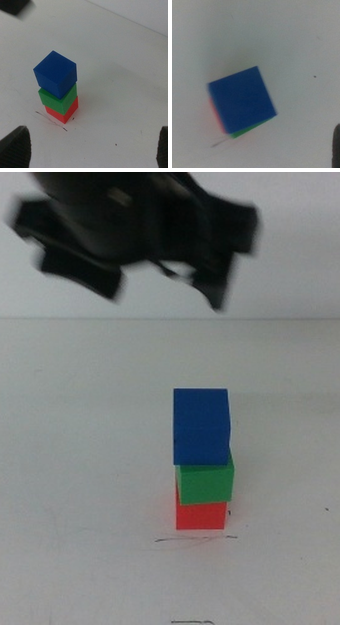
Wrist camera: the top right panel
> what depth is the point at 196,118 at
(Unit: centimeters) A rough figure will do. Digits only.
39
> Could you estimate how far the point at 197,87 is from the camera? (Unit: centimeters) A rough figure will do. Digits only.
39
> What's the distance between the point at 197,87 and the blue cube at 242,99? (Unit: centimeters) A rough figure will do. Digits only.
16
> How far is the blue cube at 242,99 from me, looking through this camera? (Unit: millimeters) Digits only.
252
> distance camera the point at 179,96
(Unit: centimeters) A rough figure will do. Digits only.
39
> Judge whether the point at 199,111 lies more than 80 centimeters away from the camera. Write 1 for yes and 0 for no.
0
